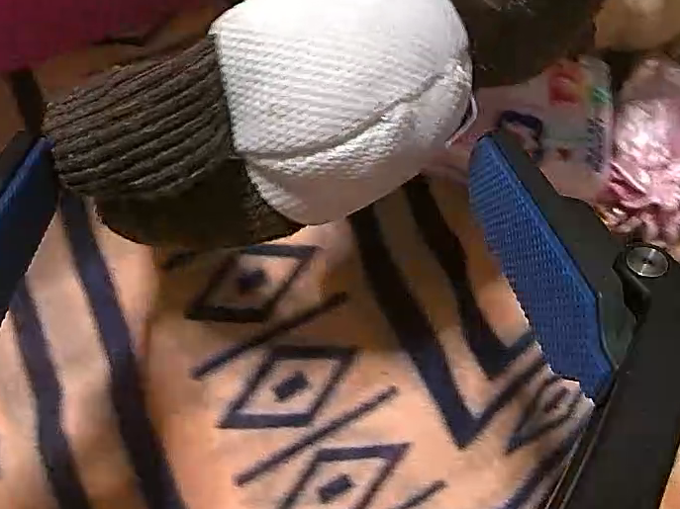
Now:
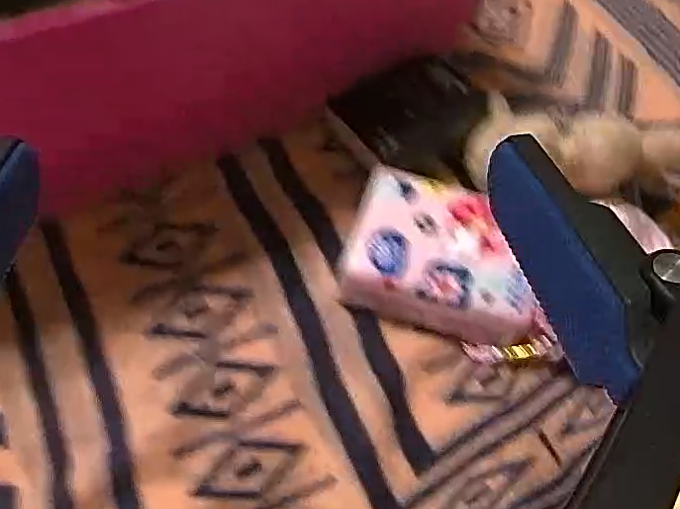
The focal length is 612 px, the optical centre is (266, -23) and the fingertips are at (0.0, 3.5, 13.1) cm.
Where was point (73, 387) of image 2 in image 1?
[58, 291]
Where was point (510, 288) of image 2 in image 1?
[585, 141]
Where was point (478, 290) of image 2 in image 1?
[552, 144]
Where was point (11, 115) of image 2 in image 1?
out of view
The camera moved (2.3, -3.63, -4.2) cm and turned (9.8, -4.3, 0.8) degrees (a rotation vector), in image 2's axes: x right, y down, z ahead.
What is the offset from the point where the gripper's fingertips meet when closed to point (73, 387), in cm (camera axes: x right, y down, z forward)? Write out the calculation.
In image 1: (58, 291)
Lens distortion: too large to triangulate
Depth ≈ 16.9 cm
Right of the camera ≈ -6.7 cm
Down from the camera ≈ 14.2 cm
From the fingertips = (right, down, depth) - fingertips = (-6.7, 14.2, 16.9) - (0.0, 3.5, 13.1) = (-6.7, 10.7, 3.8) cm
Between the fingers? no
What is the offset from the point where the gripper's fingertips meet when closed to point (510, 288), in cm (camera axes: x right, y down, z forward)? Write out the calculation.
In image 1: (585, 141)
Lens distortion: significant, but it mostly cancels in the depth
With the camera's turn undone = (585, 141) rotated by (-9.8, 4.3, -0.8) degrees = (673, 265)
Disparity in x = 673 - 510 = 163 px
Pixels from centre = 673 - 266 = 407 px
Depth = (focal length × move right - pixels from centre × move ahead) / disparity = (612 × 2.3 - 407 × (-4.2)) / 163 = (1407.6 - (-1709.4)) / 163 = 3117 / 163 = 19.1 cm
Right of the camera ≈ 9.0 cm
Down from the camera ≈ 11.4 cm
From the fingertips = (right, down, depth) - fingertips = (9.0, 11.4, 19.1) - (0.0, 3.5, 13.1) = (9.0, 7.9, 6.0) cm
Between the fingers? no
